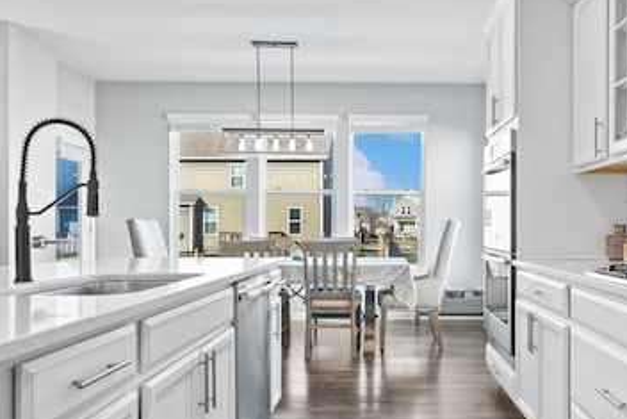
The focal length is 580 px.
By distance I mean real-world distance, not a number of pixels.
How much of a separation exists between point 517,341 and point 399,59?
338 cm

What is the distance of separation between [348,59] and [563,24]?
2733 mm

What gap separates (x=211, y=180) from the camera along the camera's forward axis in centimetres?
681

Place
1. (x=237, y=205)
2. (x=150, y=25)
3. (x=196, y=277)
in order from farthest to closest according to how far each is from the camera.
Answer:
(x=237, y=205), (x=150, y=25), (x=196, y=277)

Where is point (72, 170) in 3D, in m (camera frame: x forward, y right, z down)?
(6.42, -2.44, -0.40)

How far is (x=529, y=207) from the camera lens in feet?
9.66

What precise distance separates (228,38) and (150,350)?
4028 millimetres

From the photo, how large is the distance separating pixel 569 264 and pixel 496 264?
80 cm

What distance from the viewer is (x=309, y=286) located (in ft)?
15.3

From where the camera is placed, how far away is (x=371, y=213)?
654 centimetres

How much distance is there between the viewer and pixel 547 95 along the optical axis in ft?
9.77

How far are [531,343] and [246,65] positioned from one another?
4.22 meters

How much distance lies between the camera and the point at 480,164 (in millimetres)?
6254

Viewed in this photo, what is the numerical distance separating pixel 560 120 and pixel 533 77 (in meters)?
0.27

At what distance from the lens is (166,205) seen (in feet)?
22.2

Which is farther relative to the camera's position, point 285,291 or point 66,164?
point 66,164

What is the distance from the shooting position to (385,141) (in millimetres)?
6529

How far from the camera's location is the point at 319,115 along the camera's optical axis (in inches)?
255

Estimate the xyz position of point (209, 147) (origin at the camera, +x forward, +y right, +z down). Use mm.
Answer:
(6806, -1137, -697)

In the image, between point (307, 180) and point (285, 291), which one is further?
point (307, 180)

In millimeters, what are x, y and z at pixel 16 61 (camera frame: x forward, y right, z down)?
(5123, -2354, -1188)

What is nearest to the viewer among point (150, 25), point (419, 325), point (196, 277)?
point (196, 277)

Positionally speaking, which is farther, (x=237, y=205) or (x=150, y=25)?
(x=237, y=205)
